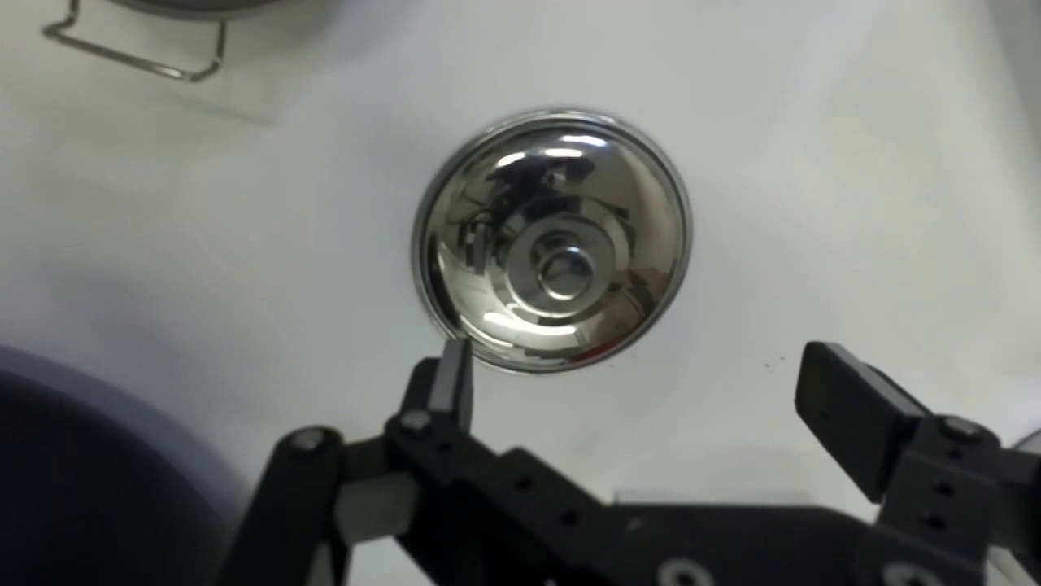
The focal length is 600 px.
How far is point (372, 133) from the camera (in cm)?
18.1
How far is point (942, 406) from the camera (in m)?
0.255
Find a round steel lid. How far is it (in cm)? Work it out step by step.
Location: (550, 238)
Opposite edges: (460, 149), (642, 331)
Apparent size = sqrt((642 - 460)^2 + (331 - 149)^2) = 257 px
Real size ≈ 9.3 cm
Distance from the camera = focal length * real size / apparent size = 600 * 9.3 / 257 = 21.7 cm
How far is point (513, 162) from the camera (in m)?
0.189
